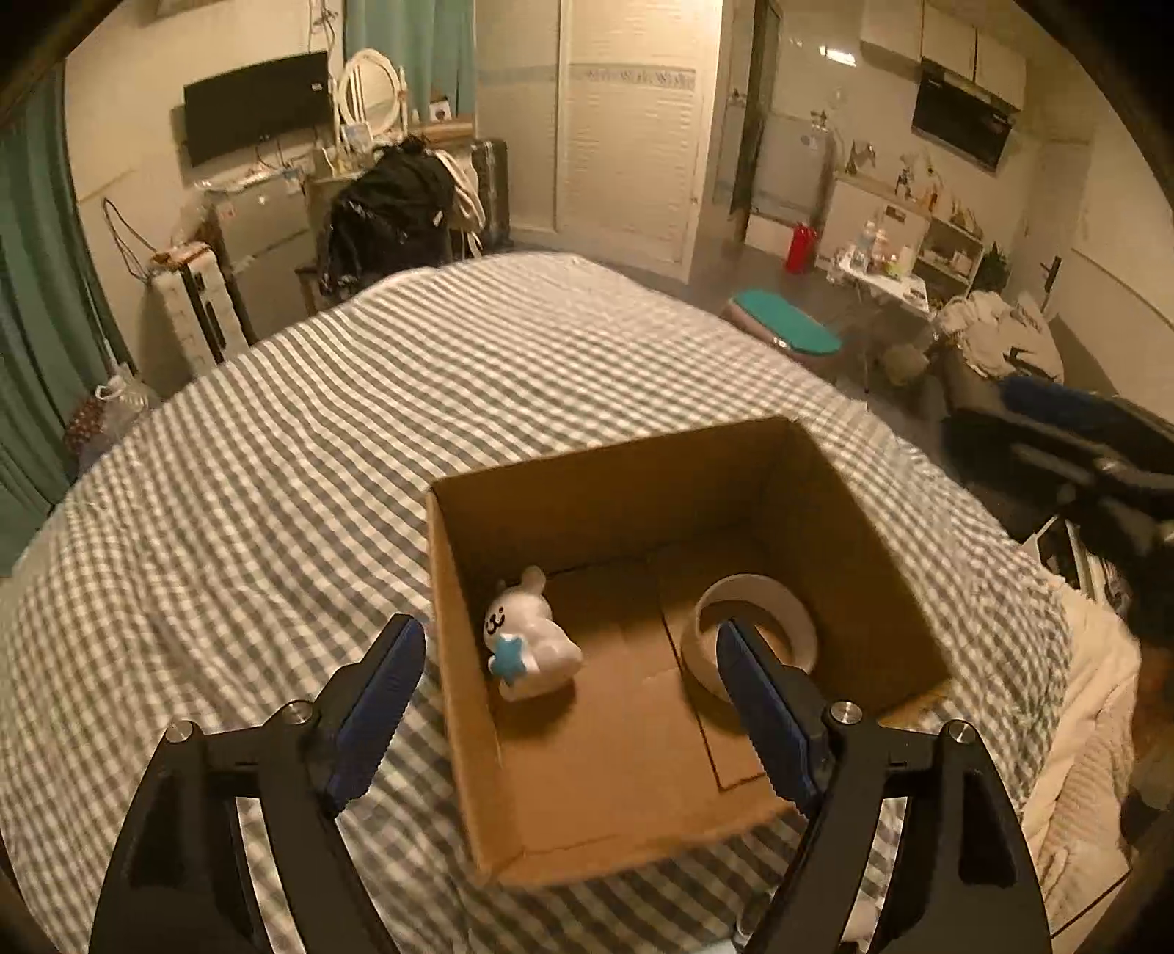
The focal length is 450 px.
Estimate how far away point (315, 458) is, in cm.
35.7
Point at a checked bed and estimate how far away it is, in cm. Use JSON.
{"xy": [294, 456], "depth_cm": 35.4}
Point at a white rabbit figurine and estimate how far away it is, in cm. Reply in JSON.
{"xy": [529, 643], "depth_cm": 22.8}
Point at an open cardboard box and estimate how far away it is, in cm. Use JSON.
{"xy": [866, 529], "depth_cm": 20.4}
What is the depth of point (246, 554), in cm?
28.9
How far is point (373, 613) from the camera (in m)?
0.276
